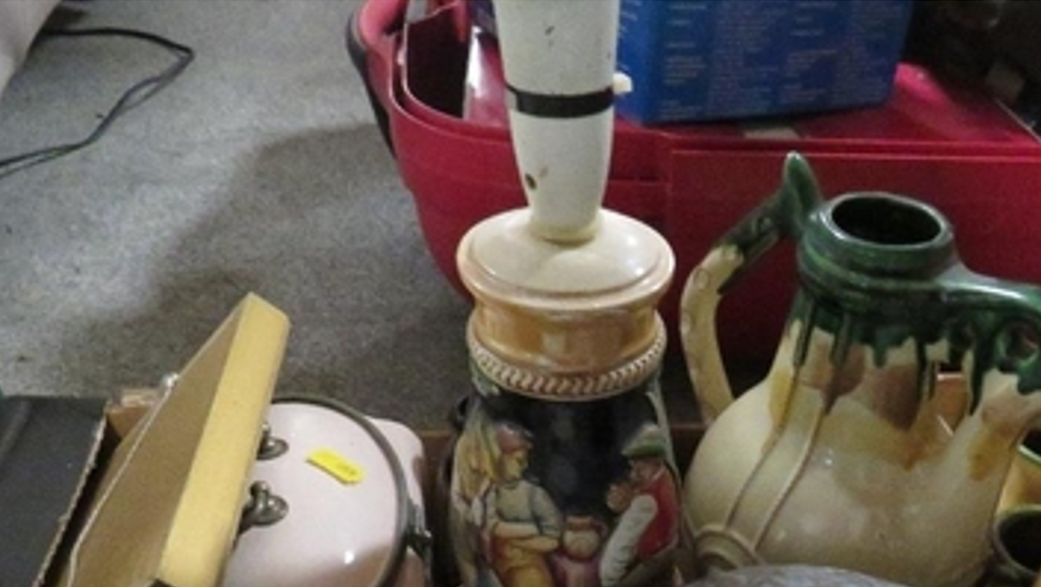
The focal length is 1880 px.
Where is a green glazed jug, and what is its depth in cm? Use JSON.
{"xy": [874, 396], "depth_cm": 73.1}
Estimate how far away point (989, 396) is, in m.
0.728
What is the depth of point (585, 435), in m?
0.713
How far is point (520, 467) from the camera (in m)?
0.719
